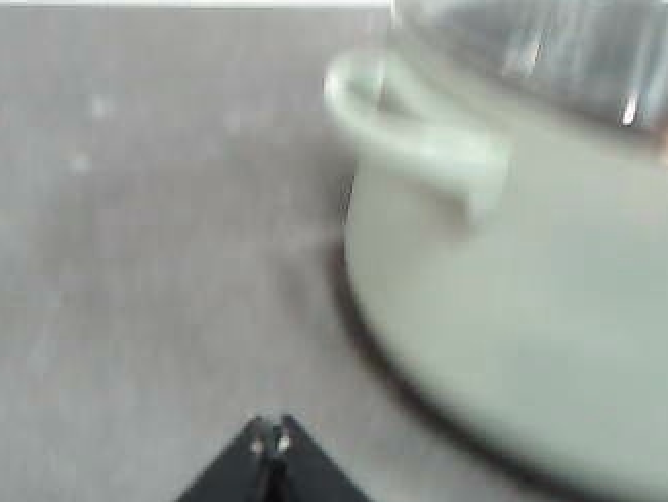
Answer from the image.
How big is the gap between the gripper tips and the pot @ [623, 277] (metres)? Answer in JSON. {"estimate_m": 0.166}
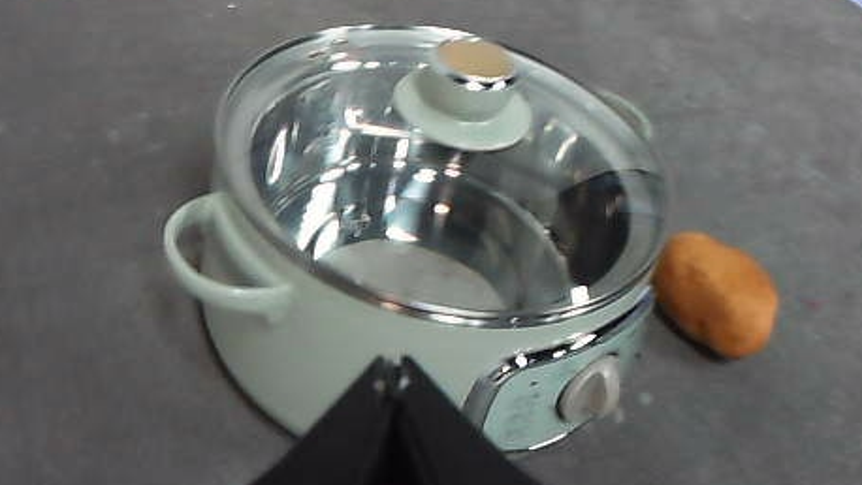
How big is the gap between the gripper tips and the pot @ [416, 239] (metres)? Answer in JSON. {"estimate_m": 0.445}
